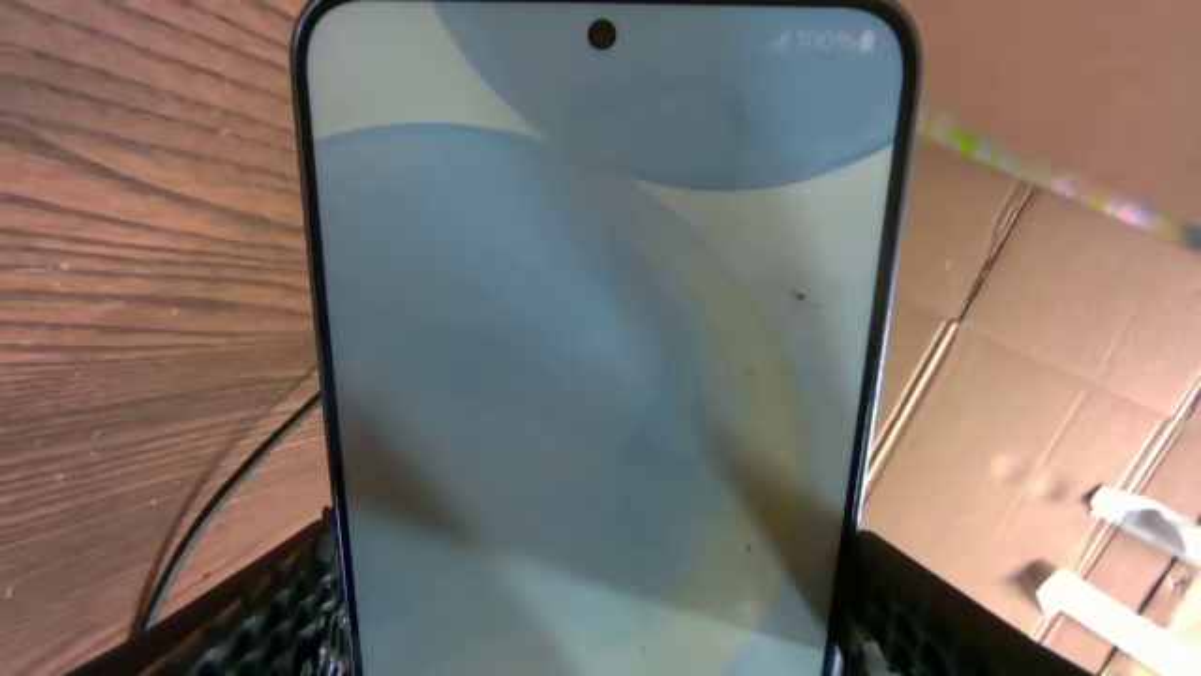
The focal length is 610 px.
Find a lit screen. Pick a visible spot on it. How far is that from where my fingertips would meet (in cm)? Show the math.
Where the fingertips would meet: at (596, 555), depth ≈ 9.5 cm
Lit screen: at (601, 357), depth ≈ 8.1 cm
Ahead = object depth - fingertip depth = 8.1 - 9.5 = -1.4 cm
Right of the fingertips ≈ 0.1 cm
Down from the fingertips ≈ -3.1 cm
Total distance = √(ahead² + right² + down²) = √((-1.4)² + 0.1² + (-3.1)²) = 3.4 cm
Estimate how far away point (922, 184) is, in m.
0.873
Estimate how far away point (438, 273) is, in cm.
7.9
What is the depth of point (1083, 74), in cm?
59.0
